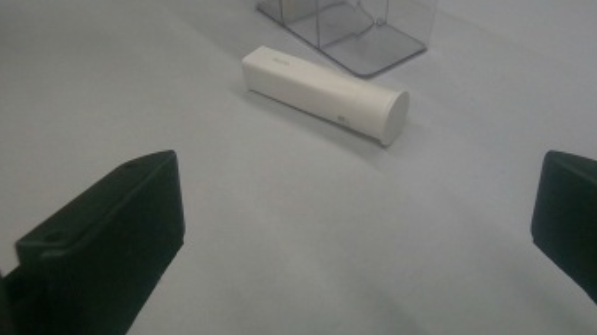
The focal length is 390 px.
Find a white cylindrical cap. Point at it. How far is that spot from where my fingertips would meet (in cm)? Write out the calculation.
Where the fingertips would meet: at (346, 163), depth ≈ 11.2 cm
White cylindrical cap: at (325, 92), depth ≈ 18.2 cm
Ahead = object depth - fingertip depth = 18.2 - 11.2 = 7.0 cm
Right of the fingertips ≈ -0.4 cm
Down from the fingertips ≈ -2.9 cm
Distance = √(ahead² + right² + down²) = √(7.0² + (-0.4)² + (-2.9)²) = 7.6 cm
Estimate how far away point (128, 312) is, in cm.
6.6
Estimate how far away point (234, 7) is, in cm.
29.4
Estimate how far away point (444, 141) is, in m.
0.186
